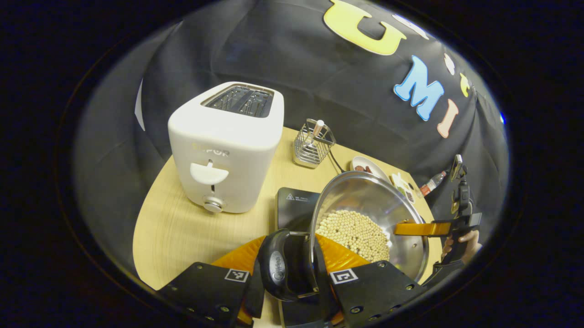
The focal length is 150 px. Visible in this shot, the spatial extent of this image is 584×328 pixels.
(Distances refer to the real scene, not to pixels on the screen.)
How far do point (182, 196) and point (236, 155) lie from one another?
7.18 inches

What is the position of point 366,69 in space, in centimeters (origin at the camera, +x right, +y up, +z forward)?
(27.8, 41.1, 37.0)

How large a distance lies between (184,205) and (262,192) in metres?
0.160

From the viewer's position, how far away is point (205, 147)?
4.65 inches

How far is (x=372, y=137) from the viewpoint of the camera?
618 mm

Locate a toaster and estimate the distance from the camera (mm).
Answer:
(226, 146), 121 mm

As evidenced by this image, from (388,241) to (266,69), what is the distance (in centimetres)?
61.9

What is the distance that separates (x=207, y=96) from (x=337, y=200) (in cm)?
27.4

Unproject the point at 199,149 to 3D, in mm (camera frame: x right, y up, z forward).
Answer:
(-88, 20, 118)

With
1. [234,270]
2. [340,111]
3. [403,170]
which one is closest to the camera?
[234,270]

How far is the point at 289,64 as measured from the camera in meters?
0.357

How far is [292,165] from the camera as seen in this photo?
15.25 inches

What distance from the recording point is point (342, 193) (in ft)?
0.770

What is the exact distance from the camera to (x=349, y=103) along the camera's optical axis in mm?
484

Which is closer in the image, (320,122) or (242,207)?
(242,207)

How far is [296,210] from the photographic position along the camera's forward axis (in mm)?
228

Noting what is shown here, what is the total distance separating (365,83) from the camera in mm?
415

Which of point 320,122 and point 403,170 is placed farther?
point 403,170
